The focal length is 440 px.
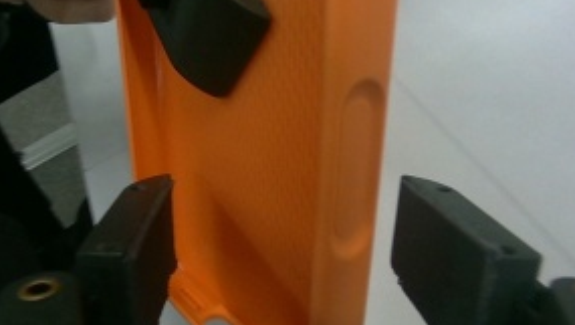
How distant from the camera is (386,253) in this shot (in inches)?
8.28

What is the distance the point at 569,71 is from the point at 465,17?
0.068 metres

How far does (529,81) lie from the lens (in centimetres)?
24.8

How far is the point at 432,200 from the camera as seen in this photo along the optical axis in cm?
8.9

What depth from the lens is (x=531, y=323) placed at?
0.067 meters

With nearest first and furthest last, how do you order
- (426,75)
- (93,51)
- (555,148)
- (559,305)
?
1. (559,305)
2. (555,148)
3. (426,75)
4. (93,51)

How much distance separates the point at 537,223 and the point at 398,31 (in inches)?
5.71

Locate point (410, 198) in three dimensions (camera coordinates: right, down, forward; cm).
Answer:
(2.6, 0.8, 9.5)

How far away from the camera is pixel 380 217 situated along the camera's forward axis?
221 mm

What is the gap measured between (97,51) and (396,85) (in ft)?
0.778

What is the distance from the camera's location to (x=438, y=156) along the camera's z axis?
234 mm

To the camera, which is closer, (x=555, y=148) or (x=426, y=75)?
(x=555, y=148)

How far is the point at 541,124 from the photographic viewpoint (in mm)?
232

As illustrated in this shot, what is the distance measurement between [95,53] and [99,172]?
123 mm

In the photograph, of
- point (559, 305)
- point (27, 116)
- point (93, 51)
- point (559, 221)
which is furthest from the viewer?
point (27, 116)

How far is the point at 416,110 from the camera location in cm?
25.3

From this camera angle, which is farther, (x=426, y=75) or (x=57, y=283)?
(x=426, y=75)

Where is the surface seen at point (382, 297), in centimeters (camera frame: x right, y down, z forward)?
(4.2, 6.1, 19.9)

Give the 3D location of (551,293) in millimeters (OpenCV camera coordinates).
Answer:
(39, 19, 67)

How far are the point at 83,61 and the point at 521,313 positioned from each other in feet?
1.172

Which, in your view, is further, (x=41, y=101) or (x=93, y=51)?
(x=41, y=101)

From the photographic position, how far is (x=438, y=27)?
284 mm
